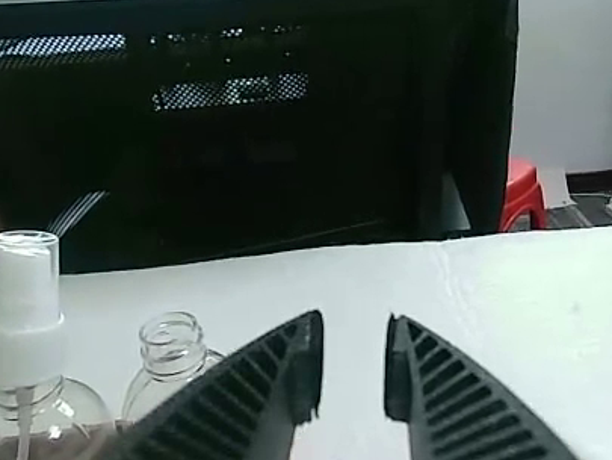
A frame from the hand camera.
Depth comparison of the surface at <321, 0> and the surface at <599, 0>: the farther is the surface at <599, 0>.
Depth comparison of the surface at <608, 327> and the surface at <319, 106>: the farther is the surface at <319, 106>.
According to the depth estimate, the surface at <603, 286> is 0.45 m from the camera.
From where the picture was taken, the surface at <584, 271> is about 0.47 m away.
